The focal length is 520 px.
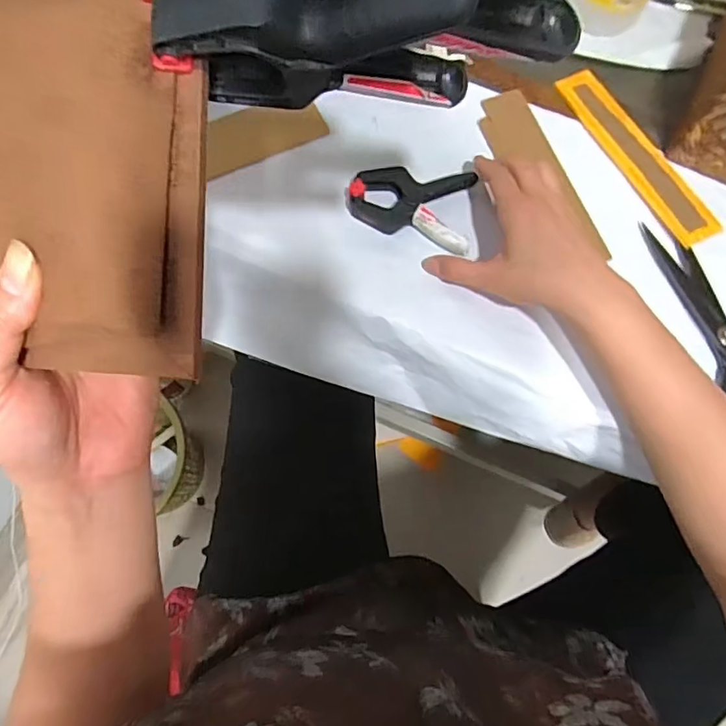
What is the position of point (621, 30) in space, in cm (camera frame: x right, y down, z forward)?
(25.7, -33.2, 51.5)

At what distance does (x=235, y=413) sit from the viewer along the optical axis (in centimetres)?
52.7

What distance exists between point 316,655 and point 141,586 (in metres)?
0.103

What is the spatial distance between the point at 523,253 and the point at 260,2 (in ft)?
0.898

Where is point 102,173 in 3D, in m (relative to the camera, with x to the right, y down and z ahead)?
(-0.088, -0.064, 0.175)

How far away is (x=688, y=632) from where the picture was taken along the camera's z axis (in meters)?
0.515

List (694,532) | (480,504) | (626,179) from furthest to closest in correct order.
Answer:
1. (480,504)
2. (626,179)
3. (694,532)

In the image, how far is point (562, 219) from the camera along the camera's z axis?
0.383 meters

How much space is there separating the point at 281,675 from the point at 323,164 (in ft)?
1.287

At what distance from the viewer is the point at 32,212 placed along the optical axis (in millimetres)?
175

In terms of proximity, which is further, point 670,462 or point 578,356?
point 578,356

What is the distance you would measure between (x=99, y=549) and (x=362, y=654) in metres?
0.152

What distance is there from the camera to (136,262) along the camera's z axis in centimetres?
17.9

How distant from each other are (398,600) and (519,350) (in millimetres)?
243

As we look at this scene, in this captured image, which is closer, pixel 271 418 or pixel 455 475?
pixel 271 418

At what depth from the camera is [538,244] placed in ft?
1.248

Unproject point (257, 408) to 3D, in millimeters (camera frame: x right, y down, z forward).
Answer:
(-111, 48, 544)

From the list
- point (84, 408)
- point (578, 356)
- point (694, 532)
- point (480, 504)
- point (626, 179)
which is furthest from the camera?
point (480, 504)

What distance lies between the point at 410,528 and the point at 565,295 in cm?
83.5

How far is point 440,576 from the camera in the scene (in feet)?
1.683

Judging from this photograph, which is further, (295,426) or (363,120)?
(295,426)

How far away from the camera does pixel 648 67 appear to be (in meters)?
0.510

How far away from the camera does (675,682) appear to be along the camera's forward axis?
1.709 ft
